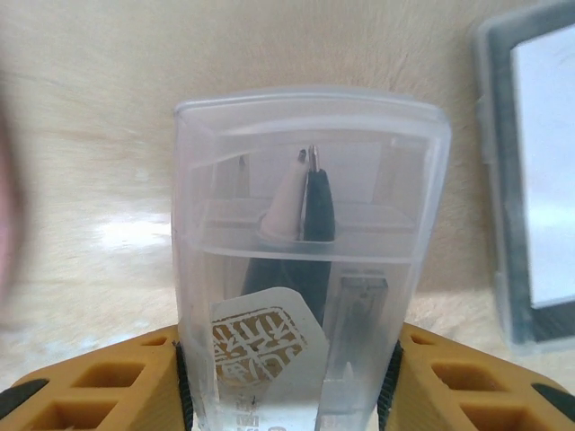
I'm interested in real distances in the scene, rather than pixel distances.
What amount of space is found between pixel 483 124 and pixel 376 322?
5.2 centimetres

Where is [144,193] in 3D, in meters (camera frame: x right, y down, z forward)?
(-0.039, -0.006, 0.093)

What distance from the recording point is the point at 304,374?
7.1 cm

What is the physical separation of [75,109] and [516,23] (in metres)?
0.099

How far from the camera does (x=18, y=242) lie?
0.334 feet

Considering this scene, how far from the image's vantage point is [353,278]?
66 mm

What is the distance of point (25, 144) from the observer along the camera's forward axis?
88mm

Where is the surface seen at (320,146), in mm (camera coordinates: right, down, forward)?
(6, -12, 63)

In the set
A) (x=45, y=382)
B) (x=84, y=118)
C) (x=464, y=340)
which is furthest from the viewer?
(x=464, y=340)

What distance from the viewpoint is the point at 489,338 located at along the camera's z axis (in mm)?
111

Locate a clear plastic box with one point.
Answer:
(311,270)

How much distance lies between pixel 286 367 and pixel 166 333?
0.032m

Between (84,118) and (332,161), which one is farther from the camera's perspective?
(84,118)

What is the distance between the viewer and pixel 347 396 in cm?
7.5

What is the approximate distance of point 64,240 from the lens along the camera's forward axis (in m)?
0.101

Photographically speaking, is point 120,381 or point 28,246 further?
point 28,246

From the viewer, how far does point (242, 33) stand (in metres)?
0.075

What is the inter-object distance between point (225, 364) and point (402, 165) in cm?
5.3

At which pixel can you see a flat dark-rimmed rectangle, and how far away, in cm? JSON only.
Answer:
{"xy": [530, 180], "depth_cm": 7.8}
